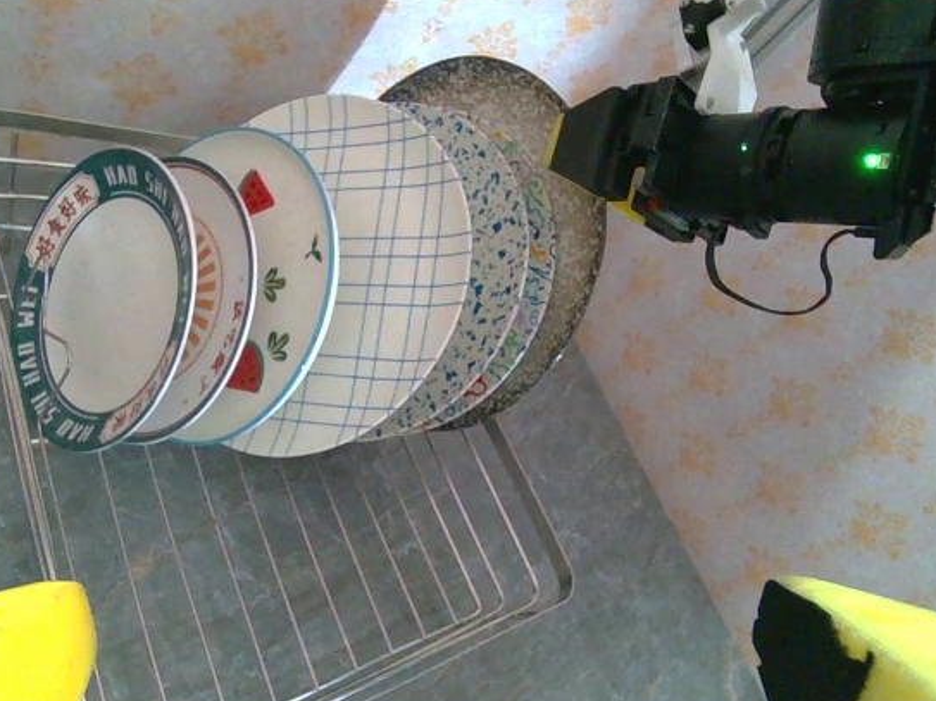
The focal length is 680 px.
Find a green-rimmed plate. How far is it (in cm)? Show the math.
Location: (104, 283)
Edges: (84, 450), (122, 149)
Size in pixels = √((122 − 84)² + (450 − 149)²) = 303 px
Actual size ≈ 17.8 cm
Depth = focal length × actual size ÷ size in pixels = 680 × 17.8 ÷ 303 = 39.9 cm
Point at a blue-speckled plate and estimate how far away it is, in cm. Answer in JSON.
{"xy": [495, 198], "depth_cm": 45.9}
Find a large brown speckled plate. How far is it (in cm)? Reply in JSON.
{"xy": [511, 104], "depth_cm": 46.6}
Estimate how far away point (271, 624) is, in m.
0.448
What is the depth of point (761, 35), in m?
0.698
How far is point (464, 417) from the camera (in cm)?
44.3
